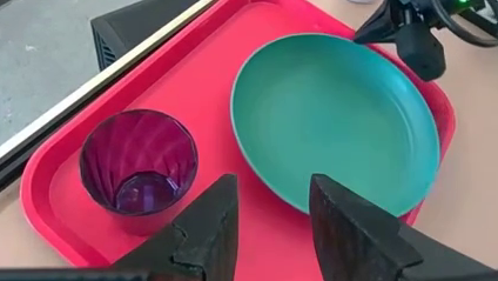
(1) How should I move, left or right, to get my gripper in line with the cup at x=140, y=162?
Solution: I'm going with left.
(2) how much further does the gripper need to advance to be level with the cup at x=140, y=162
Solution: Looks like 25 cm.
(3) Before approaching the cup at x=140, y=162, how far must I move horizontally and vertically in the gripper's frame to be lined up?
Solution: Go 11 cm to the left and 11 cm down.
